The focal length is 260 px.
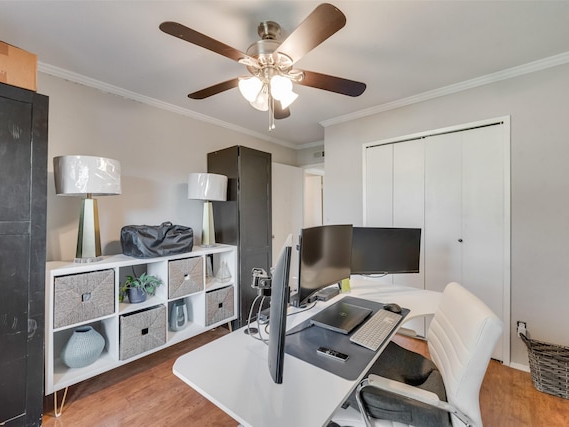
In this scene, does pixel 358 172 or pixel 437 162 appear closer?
pixel 437 162

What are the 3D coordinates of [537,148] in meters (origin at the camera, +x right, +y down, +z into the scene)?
(2.04, -0.52, 2.06)

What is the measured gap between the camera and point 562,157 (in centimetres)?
197

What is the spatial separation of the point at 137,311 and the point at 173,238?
2.12 ft

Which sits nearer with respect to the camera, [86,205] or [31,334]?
[31,334]

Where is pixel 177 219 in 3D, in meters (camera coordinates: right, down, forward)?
(-1.19, 0.07, 2.86)

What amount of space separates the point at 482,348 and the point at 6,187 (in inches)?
91.2

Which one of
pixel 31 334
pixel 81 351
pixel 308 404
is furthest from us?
pixel 81 351

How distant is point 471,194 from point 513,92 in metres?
0.89

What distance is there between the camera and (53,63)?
196 cm

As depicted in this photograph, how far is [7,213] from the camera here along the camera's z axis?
1376 mm

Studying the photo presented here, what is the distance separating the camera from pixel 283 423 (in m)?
0.72

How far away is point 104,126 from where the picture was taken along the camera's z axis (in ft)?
7.61

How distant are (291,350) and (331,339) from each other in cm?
21

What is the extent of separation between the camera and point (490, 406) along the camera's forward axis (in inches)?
68.1

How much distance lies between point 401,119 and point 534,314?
209 centimetres

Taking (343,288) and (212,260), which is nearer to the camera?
(343,288)

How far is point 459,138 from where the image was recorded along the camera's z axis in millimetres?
2427

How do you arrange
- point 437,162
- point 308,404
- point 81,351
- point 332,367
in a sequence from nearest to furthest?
point 308,404 → point 332,367 → point 81,351 → point 437,162

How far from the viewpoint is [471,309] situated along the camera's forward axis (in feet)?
3.38

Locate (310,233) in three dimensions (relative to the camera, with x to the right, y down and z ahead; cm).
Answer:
(13, 10, 132)

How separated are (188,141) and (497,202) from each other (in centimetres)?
314

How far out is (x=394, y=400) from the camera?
0.99m
